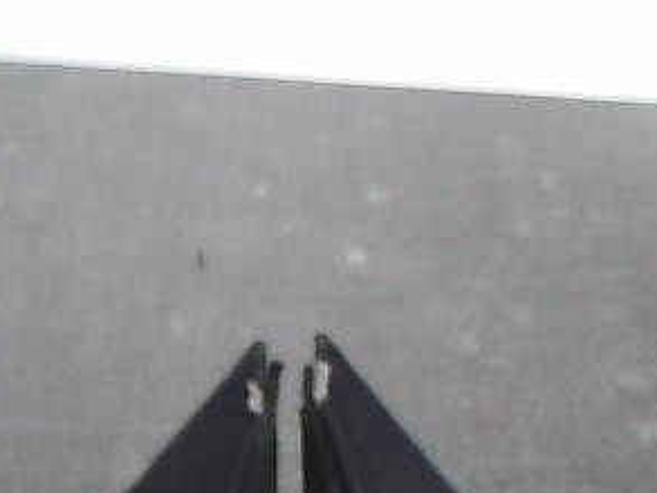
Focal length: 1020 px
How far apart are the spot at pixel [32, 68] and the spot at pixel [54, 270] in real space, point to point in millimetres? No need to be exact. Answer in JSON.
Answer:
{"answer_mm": 294}
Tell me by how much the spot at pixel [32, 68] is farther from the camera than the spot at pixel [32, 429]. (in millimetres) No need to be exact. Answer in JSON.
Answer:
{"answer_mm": 343}
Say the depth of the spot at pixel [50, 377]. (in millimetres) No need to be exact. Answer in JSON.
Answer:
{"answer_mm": 398}
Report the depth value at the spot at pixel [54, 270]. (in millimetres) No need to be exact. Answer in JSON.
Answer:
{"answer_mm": 468}
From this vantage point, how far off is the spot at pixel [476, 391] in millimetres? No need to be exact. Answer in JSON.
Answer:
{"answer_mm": 421}
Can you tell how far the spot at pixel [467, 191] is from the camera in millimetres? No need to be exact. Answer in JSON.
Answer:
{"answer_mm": 596}
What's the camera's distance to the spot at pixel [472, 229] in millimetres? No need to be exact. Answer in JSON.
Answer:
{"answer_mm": 550}
